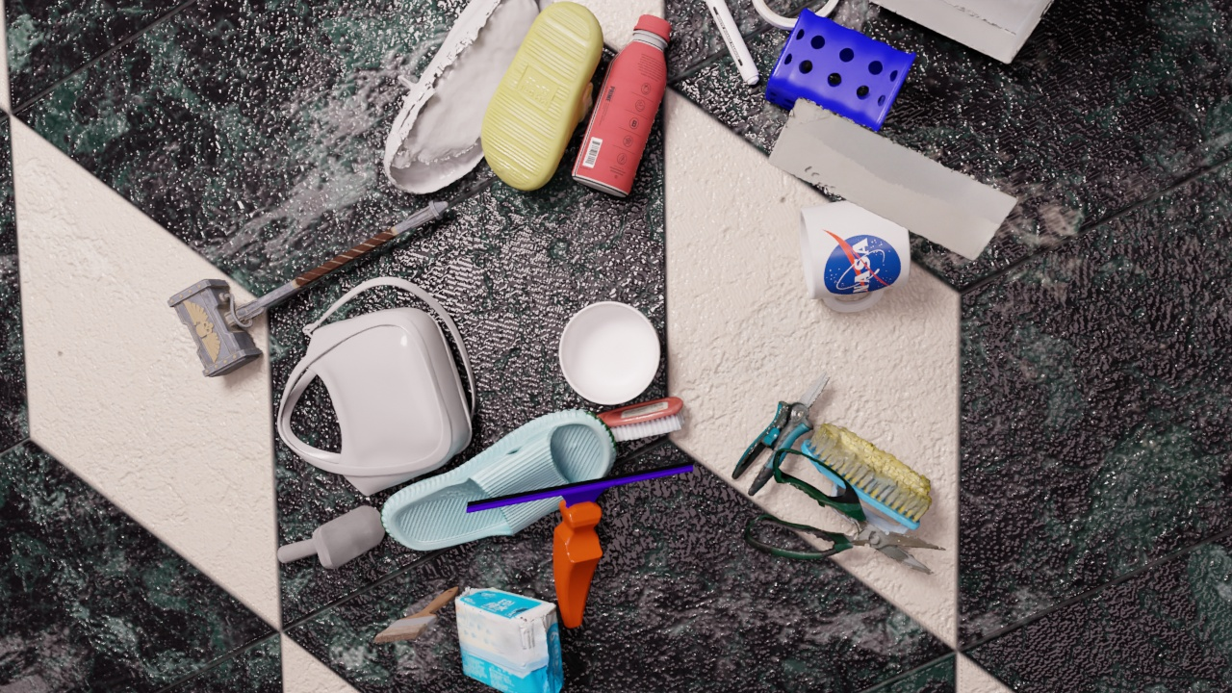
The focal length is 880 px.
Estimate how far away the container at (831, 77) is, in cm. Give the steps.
Edge pixels: (780, 52), (895, 100)
True size across the line of sight ≈ 12.0 cm
Size in the image = √((895 − 780)² + (100 − 52)²) = 125 px
Distance from the camera = focal length × true size ÷ size in the image = 880 × 12.0 ÷ 125 = 84.5 cm
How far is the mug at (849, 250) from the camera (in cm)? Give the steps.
Edge pixels: (849, 202), (849, 312)
True size across the line of sight ≈ 10.9 cm
Size in the image = 312 − 202 = 110 px
Distance from the camera = focal length × true size ÷ size in the image = 880 × 10.9 ÷ 110 = 87.2 cm
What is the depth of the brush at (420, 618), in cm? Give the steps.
Edge pixels: (375, 642), (458, 591)
True size across the line of sight ≈ 10.1 cm
Size in the image = √((458 − 375)² + (642 − 591)²) = 97 px
Distance from the camera = focal length × true size ÷ size in the image = 880 × 10.1 ÷ 97 = 91.6 cm
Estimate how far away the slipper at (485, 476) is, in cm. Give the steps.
Edge pixels: (397, 541), (609, 430)
True size across the line of sight ≈ 24.9 cm
Size in the image = √((609 − 397)² + (541 − 430)²) = 239 px
Distance from the camera = focal length × true size ÷ size in the image = 880 × 24.9 ÷ 239 = 91.7 cm
